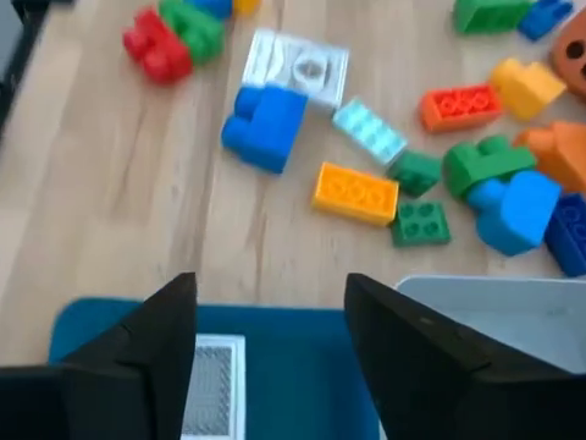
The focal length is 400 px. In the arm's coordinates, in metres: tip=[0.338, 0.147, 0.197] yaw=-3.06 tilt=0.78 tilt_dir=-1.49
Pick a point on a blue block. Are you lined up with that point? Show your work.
Blue block: at (580, 246)
Going straight down, the gripper lands at: (249, 357)
Gap right in the image: about 0.265 m
Gap up in the image: about 0.084 m
Image right, in the arm's axes = (cos(yaw), sin(yaw)) = (cos(-3.06), sin(-3.06)) = (-0.997, -0.082)
Image up, in the arm's axes = (-sin(yaw), cos(yaw)) = (0.082, -0.997)
Move = gap right * image right + gap up * image up = 0.265 * (-0.997, -0.082) + 0.084 * (0.082, -0.997) = (-0.257, -0.105) m
Goal = tip + move = (0.338, 0.147) + (-0.257, -0.105) = (0.081, 0.042) m
Length of the move = sqrt((-0.257)^2 + (-0.105)^2) = 0.278 m
Lined up (within 0.02 m)? 0.278 >= 0.02, so no
